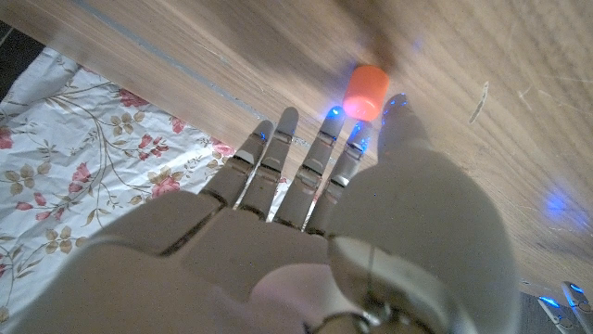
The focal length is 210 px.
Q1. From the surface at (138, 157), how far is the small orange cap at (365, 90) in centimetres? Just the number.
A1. 49.2

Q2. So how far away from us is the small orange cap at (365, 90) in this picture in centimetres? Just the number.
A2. 12.6

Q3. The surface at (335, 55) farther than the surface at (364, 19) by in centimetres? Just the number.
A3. 2.9

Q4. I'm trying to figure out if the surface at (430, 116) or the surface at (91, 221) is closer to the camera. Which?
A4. surface at (430, 116)

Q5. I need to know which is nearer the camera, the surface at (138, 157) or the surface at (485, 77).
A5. surface at (485, 77)

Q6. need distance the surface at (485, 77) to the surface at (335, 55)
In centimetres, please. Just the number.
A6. 8.8

